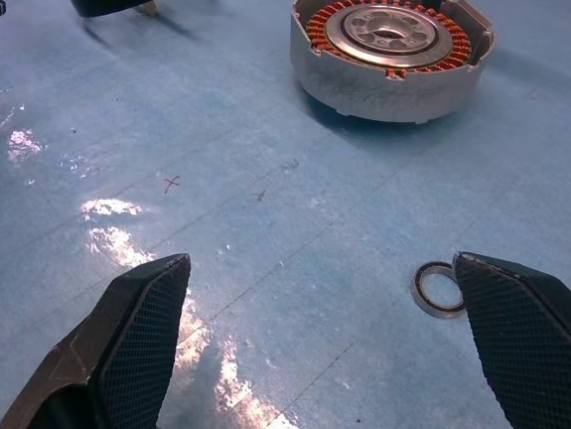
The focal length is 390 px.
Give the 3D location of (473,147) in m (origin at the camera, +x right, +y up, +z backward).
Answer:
(0.091, 0.032, -0.192)

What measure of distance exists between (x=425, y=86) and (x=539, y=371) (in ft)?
0.439

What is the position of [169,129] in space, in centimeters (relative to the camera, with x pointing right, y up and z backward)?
(-5.7, 4.1, -19.0)

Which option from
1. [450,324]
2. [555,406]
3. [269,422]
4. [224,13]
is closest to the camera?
[555,406]

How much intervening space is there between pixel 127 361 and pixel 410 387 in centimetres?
9.0

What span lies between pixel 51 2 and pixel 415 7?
23.5cm

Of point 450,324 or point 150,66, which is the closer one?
point 450,324

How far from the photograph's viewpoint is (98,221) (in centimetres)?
15.4

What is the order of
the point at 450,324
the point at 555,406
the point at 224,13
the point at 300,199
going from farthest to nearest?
the point at 224,13 > the point at 300,199 > the point at 450,324 > the point at 555,406

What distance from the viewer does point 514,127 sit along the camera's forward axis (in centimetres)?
20.3

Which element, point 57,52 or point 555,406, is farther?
point 57,52

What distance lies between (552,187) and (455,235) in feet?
0.196

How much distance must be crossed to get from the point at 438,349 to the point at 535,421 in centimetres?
5.7

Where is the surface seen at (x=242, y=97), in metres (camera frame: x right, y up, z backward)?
(-0.023, 0.062, -0.209)

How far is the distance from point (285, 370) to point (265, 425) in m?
0.017

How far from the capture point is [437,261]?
0.491ft

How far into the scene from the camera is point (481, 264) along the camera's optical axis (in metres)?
0.091

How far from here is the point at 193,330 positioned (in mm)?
129

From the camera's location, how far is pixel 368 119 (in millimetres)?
202

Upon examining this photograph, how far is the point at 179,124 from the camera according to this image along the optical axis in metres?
0.193

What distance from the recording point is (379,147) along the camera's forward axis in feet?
0.621

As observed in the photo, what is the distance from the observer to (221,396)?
116 millimetres

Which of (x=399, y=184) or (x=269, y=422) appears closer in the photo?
(x=269, y=422)
